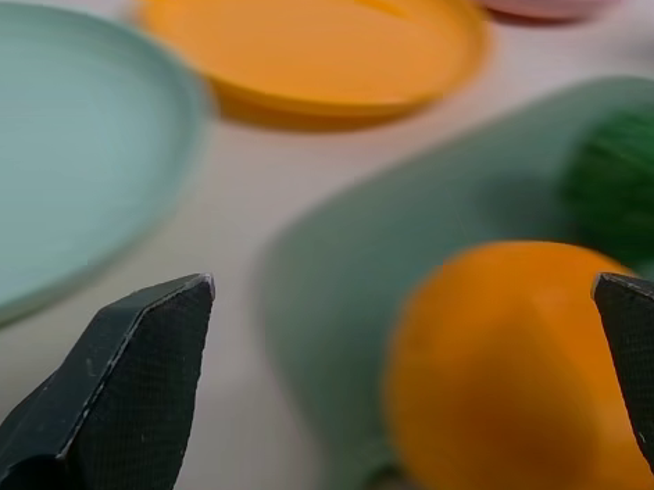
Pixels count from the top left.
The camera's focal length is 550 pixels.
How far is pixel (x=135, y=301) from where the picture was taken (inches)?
About 3.2 in.
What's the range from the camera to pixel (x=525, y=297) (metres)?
That's 0.114 m.
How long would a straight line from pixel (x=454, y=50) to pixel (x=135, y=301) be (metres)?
Straight line: 0.282 m.
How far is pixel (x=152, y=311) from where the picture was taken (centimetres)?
7.7 cm or so.
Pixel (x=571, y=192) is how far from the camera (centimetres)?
19.9 cm, roughly.
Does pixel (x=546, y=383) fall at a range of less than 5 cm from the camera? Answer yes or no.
No
